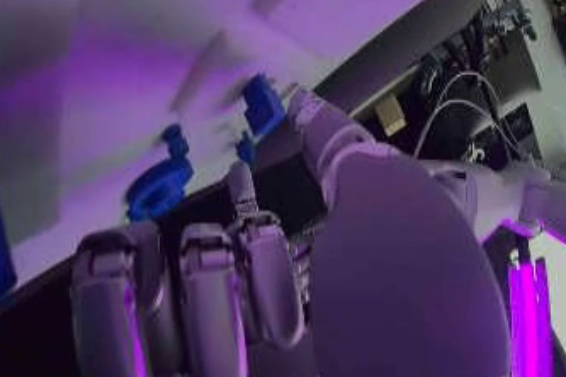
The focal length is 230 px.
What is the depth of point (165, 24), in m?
0.064
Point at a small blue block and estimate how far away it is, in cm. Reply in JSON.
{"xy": [264, 109], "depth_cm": 13.3}
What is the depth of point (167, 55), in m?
0.078
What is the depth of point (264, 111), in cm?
13.3
